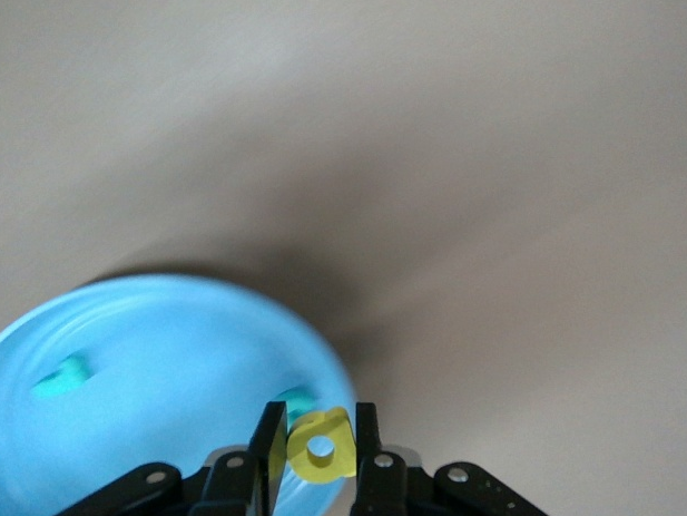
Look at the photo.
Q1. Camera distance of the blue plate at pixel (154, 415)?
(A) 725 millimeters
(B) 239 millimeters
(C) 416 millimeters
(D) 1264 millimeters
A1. (B)

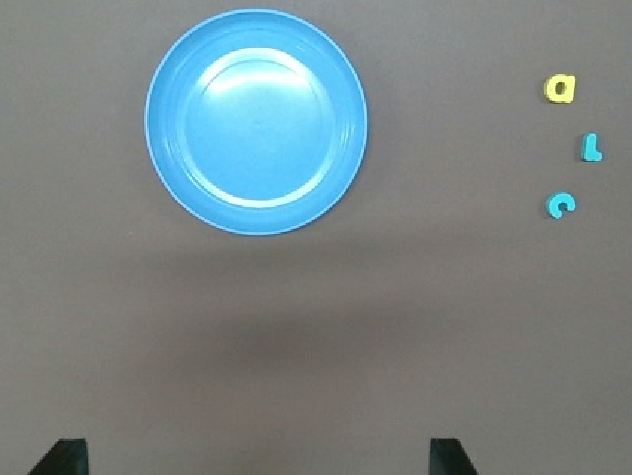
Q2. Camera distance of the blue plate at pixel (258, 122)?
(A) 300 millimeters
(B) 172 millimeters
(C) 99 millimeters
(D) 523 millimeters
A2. (D)

